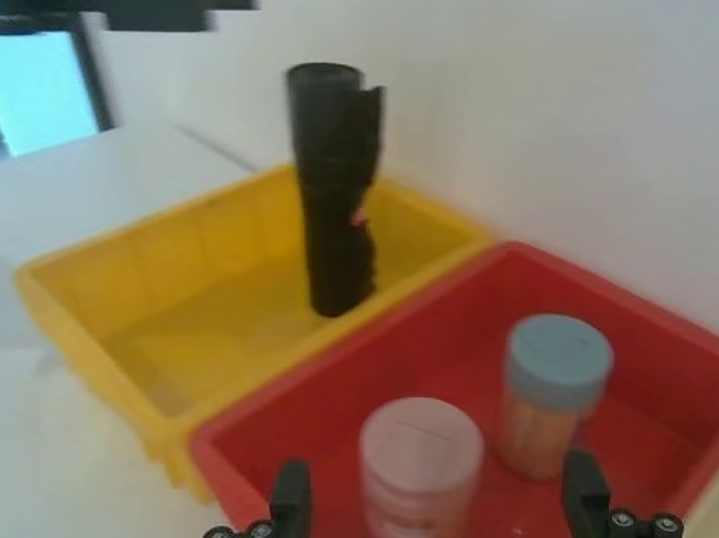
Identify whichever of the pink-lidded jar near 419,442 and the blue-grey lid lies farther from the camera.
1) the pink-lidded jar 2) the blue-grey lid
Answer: 2)
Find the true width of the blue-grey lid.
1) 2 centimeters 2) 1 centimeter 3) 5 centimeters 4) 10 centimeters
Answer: 3)
